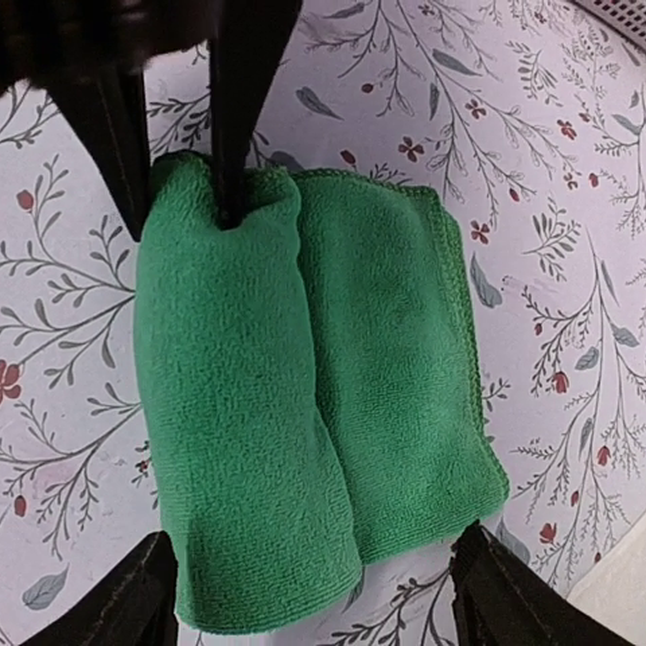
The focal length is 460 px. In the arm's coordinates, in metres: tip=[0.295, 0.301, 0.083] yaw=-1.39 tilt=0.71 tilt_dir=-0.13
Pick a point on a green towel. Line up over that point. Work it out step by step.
Green towel: at (306, 346)
Where the gripper would land: (297, 536)
Gap right in the picture ≈ 0.007 m
Gap up in the picture ≈ 0.054 m
Picture right, in the arm's axes = (cos(yaw), sin(yaw)) = (cos(-1.39), sin(-1.39)) = (0.180, -0.984)
Picture up, in the arm's axes = (-sin(yaw), cos(yaw)) = (0.984, 0.180)
Move = gap right · picture right + gap up · picture up = 0.007 · (0.180, -0.984) + 0.054 · (0.984, 0.180) = (0.054, 0.003) m
Goal = tip + move = (0.295, 0.301) + (0.054, 0.003) = (0.349, 0.304) m
Length of the move = √(0.054² + 0.003²) = 0.054 m
Already lined up (within 0.02 m)? 0.054 ≥ 0.02, so no
